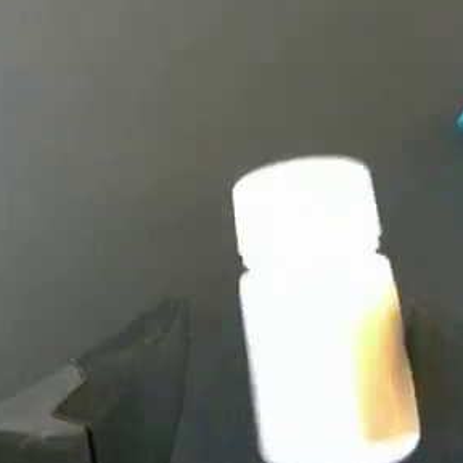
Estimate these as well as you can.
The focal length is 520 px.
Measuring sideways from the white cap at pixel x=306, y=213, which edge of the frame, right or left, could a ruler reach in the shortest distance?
right
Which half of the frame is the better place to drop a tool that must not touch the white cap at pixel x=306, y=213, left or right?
left
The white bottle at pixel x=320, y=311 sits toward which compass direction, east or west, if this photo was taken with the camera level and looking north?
east
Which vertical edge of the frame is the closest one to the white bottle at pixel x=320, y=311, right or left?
right
